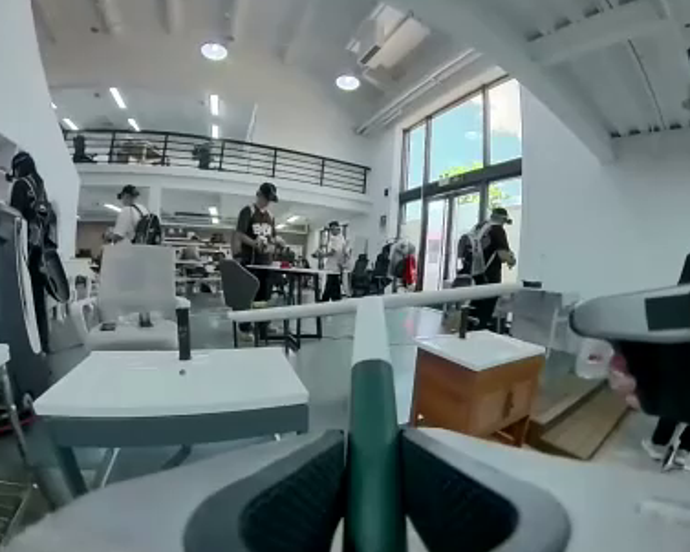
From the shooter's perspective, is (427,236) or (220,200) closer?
(427,236)

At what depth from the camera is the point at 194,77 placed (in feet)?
17.007

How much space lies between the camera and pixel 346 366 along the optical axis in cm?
212.8

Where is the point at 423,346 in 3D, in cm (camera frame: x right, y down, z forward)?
(37.7, 33.9, 126.9)

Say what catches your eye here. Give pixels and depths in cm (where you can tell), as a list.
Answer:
- green handle (374, 474): 8.9 cm
- blade (392, 300)

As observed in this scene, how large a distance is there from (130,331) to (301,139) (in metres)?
6.468

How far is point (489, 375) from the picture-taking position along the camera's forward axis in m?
0.995

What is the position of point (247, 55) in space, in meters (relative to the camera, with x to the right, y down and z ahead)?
(-2.294, -5.120, 5.398)

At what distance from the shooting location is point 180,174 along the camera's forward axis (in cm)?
548.1

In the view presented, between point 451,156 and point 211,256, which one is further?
point 211,256

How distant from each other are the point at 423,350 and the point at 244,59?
733.1 centimetres

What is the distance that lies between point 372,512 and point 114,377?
911 millimetres

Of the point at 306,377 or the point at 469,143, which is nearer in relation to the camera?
the point at 306,377

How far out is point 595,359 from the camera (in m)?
1.981

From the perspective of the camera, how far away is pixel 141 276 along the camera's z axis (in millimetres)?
1435

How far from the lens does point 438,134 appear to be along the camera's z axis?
17.426 feet

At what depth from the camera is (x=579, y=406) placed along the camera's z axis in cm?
164.0

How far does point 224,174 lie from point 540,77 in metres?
6.051
